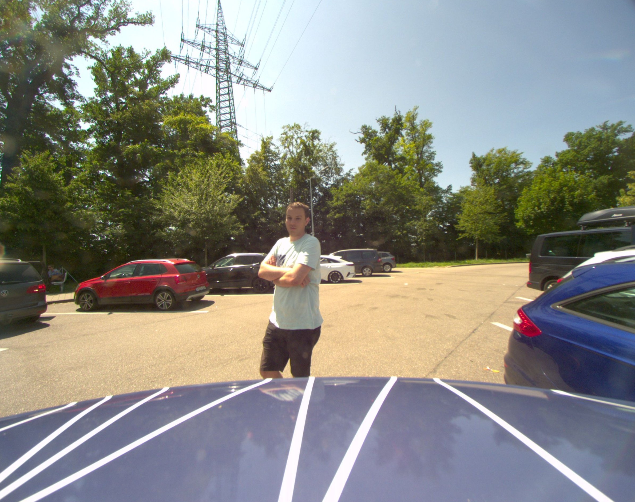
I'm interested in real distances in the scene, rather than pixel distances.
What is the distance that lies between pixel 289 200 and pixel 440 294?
22.4 m

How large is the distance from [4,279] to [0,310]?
0.93 m

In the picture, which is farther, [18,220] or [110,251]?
[110,251]

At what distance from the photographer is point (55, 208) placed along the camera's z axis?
11608mm

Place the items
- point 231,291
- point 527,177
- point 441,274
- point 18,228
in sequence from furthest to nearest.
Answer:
point 527,177 > point 441,274 > point 18,228 > point 231,291

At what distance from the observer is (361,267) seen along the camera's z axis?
14.6 meters

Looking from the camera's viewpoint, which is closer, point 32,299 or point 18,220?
point 32,299

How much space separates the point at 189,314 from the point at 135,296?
1551 mm

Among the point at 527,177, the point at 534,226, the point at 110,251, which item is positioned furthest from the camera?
the point at 527,177

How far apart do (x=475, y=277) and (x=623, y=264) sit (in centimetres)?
1173

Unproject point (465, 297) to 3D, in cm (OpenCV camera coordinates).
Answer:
(500, 157, 828)

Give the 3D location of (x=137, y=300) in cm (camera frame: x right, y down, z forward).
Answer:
(-508, 139, 673)

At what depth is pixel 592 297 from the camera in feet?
5.14

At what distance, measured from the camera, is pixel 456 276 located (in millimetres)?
14820

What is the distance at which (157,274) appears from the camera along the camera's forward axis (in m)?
6.85

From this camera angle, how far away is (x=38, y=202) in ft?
36.2

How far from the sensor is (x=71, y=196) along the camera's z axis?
40.0 ft

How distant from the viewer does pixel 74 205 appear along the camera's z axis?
1232 centimetres

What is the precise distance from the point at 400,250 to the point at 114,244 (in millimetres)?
29859

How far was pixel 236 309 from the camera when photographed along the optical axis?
24.2ft

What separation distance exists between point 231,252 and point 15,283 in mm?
16179

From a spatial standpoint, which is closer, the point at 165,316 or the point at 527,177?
the point at 165,316

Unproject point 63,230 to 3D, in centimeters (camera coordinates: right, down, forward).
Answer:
(-1301, -105, 1221)
